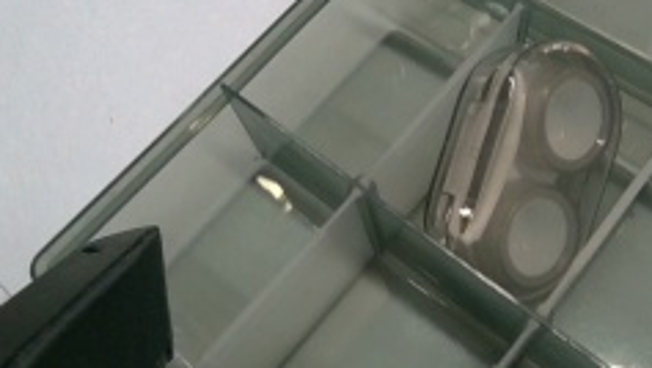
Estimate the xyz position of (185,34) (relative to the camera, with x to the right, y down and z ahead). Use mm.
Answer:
(-49, -53, 221)

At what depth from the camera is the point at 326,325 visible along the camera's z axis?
0.164 m

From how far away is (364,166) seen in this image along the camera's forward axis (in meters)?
0.184

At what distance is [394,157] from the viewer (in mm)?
142

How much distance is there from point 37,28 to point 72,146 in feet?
0.185

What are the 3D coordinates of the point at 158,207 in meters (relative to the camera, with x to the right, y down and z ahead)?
(-0.052, 0.008, 0.193)

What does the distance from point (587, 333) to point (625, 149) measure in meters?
0.057

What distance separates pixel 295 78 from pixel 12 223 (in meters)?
0.102

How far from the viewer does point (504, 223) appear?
0.136 m

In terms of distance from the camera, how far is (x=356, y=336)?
0.529 feet

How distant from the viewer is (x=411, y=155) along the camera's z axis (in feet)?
0.478

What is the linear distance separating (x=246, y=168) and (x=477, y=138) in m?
0.082

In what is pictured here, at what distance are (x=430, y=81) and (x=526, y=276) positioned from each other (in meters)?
0.078

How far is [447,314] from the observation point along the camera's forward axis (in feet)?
0.520

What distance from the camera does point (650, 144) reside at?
6.60 inches

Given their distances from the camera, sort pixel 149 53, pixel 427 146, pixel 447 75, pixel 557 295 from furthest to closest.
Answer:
pixel 149 53
pixel 447 75
pixel 427 146
pixel 557 295

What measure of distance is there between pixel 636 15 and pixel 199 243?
0.511ft

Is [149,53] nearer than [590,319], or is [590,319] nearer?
[590,319]

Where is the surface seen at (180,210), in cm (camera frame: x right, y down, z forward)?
(-4.5, 0.8, 19.1)

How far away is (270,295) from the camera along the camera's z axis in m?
0.130

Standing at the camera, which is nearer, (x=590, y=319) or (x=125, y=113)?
(x=590, y=319)

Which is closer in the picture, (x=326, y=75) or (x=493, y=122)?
(x=493, y=122)

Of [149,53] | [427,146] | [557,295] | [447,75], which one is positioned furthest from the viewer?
[149,53]
